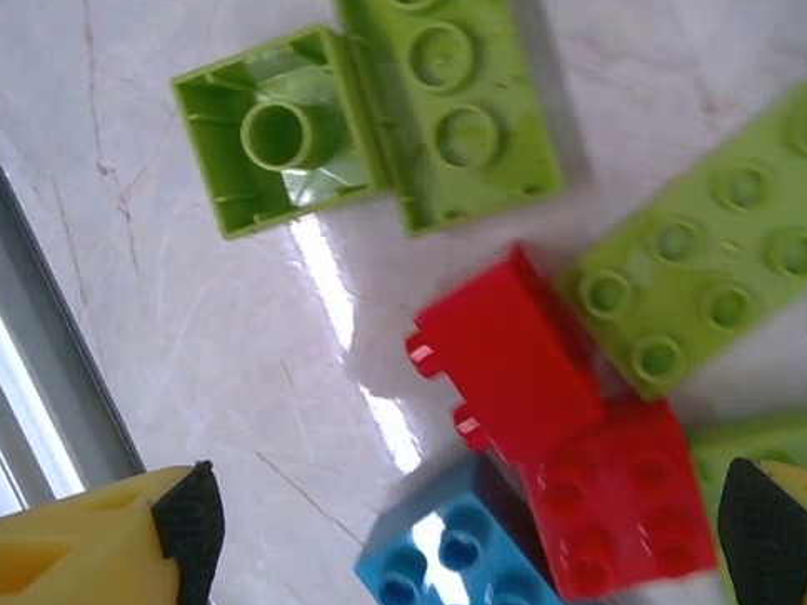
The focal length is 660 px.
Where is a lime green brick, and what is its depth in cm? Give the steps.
Pixel: (797, 192)
Edges: (686, 173), (785, 303)
Size in pixels = sqrt((785 - 686)**2 + (303 - 173)**2) = 163 px
Actual size ~ 3.1 cm
Distance from the camera = focal length * actual size / size in pixels = 660 * 3.1 / 163 = 12.6 cm
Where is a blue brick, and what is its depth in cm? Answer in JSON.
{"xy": [451, 562], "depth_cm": 12.8}
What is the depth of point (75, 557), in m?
0.065
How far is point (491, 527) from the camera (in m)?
0.129
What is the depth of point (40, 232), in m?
0.153
